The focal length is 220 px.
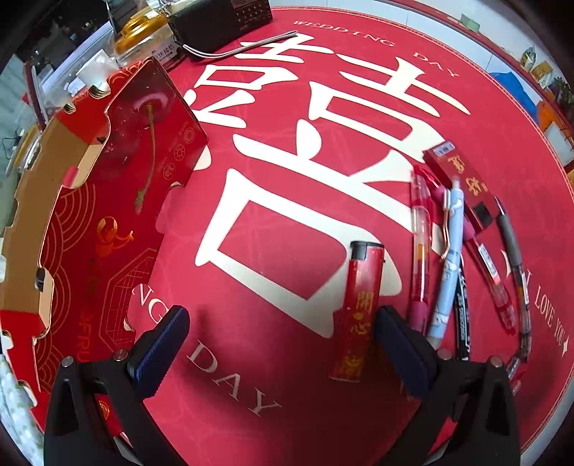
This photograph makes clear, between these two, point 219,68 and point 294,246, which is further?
point 219,68

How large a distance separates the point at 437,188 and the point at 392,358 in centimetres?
10.6

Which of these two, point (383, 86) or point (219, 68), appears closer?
point (383, 86)

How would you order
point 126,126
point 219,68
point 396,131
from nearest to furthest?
point 126,126, point 396,131, point 219,68

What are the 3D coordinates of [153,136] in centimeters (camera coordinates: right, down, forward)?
(-7.7, -6.5, 10.4)

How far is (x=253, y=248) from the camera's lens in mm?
133

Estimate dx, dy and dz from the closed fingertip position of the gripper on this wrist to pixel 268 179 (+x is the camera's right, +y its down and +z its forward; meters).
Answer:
(-0.009, -0.078, 0.011)

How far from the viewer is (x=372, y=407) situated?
0.098 meters

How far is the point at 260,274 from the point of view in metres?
0.128

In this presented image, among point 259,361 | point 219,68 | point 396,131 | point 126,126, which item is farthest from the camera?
point 219,68

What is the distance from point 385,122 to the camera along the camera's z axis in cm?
14.0

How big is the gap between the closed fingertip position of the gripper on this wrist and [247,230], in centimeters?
4.9

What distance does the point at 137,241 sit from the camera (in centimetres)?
12.0

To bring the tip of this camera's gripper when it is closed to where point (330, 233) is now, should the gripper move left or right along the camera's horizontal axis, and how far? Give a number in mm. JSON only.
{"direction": "right", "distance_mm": 29}

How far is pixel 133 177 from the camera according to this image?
4.00 inches

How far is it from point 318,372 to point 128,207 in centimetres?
14.5

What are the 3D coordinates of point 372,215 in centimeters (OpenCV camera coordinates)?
(5.5, -1.8, 12.5)

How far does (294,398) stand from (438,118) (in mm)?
243

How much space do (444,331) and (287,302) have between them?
3.72 inches

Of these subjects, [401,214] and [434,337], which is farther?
[401,214]

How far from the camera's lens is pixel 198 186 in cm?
15.0

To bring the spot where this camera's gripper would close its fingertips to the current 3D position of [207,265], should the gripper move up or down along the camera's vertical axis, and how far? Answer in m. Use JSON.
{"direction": "up", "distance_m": 0.022}

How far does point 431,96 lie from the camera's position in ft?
0.462

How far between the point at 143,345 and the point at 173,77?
12.32 inches

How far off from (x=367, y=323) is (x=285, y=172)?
106 mm

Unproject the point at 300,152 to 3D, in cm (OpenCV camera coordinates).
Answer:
(1.3, -6.3, 14.3)

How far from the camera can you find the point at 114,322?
0.356ft
